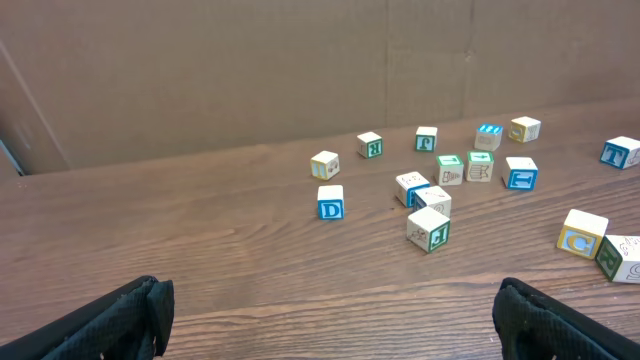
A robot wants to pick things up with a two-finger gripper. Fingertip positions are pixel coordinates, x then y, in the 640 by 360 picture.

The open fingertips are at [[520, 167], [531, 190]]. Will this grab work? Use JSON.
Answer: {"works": true}

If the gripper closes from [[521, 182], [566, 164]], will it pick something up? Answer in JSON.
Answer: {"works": false, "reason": "finger_hits_object"}

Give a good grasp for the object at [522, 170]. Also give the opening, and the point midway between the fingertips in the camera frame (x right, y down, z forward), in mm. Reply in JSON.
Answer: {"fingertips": [[497, 165], [540, 194]], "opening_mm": 80, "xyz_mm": [253, -2, 415]}

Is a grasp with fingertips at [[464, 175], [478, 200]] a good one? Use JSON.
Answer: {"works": false, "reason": "finger_hits_object"}

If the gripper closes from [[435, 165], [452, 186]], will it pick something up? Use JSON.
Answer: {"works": true}

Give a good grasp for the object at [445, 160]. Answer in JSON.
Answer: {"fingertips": [[428, 171], [459, 183]]}

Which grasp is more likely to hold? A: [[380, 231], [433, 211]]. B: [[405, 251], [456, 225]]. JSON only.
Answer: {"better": "B", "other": "slips"}

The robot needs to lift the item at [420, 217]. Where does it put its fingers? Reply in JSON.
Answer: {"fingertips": [[388, 228], [470, 238]]}

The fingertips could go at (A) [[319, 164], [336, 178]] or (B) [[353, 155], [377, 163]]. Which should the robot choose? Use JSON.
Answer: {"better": "A", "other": "misses"}

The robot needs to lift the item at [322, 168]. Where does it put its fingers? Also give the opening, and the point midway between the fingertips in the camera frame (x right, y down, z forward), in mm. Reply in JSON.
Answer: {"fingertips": [[306, 173], [345, 168]], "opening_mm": 60, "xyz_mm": [7, -14, 490]}

